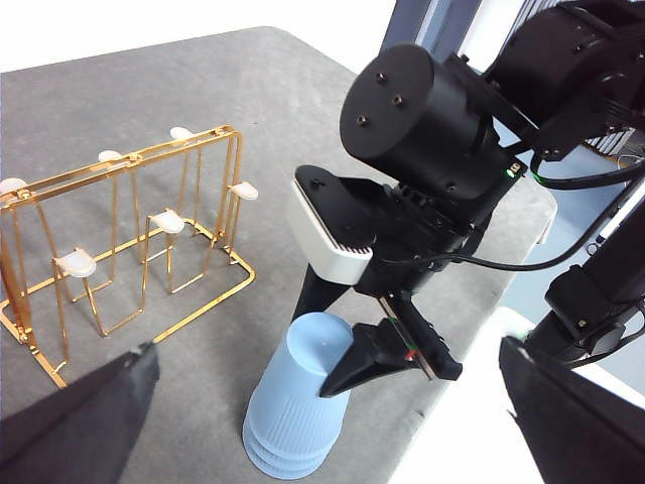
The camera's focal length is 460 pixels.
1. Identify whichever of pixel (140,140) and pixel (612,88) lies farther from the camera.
pixel (140,140)
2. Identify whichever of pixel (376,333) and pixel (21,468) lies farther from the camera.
pixel (376,333)
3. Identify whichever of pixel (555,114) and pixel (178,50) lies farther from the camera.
pixel (178,50)
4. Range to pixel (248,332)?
503 millimeters
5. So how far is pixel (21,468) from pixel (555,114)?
273 millimeters
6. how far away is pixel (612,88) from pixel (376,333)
202 millimeters
